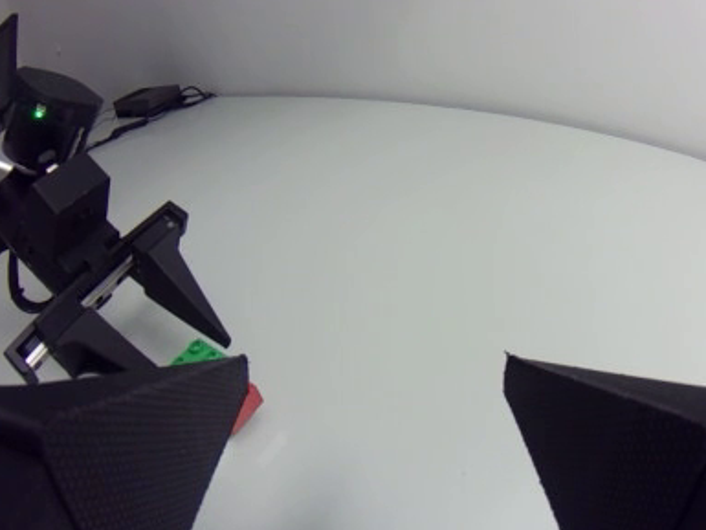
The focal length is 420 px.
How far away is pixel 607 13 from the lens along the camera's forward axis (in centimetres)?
46.4

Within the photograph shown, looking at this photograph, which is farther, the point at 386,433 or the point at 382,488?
the point at 386,433

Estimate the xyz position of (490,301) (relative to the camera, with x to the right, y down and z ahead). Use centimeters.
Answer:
(11.3, 3.1, 33.1)

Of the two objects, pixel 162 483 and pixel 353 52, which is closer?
pixel 162 483

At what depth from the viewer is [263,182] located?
55.6 centimetres

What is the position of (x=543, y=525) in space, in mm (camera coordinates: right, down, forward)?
(105, 149, 186)

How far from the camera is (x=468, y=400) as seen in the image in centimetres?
26.3

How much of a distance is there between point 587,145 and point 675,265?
0.934ft

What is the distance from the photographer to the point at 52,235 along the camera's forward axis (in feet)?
0.59

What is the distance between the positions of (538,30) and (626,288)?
1.536ft

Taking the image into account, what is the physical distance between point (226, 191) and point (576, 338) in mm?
466

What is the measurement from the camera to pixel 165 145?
2.526 feet

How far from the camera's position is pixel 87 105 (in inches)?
8.26

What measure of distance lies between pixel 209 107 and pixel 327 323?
82.7cm

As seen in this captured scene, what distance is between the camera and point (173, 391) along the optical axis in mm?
75

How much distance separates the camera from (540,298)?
0.33 metres

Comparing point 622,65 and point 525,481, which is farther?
point 622,65
